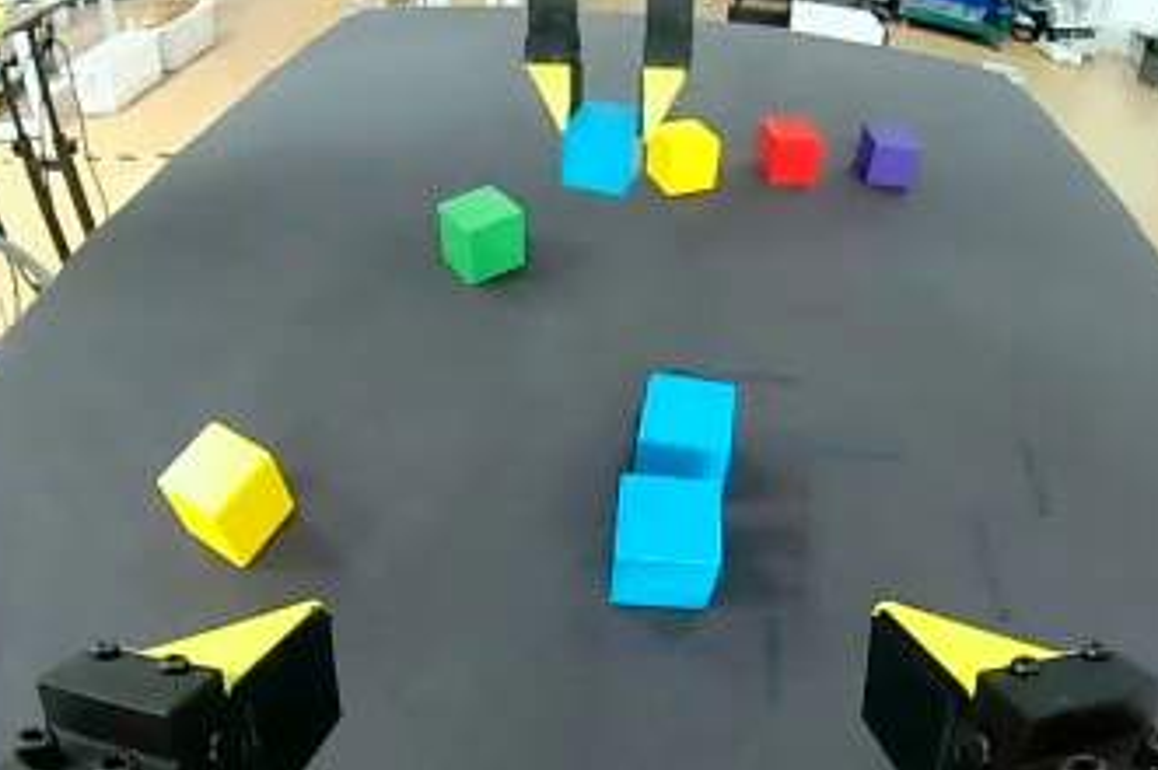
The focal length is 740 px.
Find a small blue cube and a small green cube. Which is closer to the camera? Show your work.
Small blue cube: pixel (662, 519), depth ≈ 21.1 cm
Small green cube: pixel (484, 225), depth ≈ 31.9 cm
Comparison: 21.1 < 31.9
Closer: small blue cube
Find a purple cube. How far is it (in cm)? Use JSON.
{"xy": [890, 155], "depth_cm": 42.0}
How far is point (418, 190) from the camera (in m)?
0.397
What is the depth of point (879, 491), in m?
0.259
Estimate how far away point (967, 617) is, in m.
0.219
